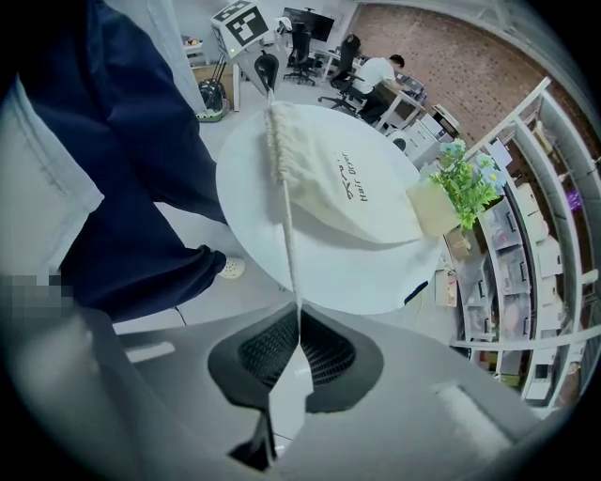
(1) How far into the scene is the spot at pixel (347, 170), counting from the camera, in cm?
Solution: Depth: 22.0 centimetres.
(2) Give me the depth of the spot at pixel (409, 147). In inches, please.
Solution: Around 54.1 inches.
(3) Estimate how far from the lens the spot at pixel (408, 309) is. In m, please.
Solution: Approximately 0.893 metres.
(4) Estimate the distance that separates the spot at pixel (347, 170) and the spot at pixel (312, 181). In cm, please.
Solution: Approximately 8.9 centimetres.
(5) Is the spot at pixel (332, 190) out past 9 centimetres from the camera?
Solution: yes
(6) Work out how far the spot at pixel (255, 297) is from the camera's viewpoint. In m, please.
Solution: That's 0.709 metres.
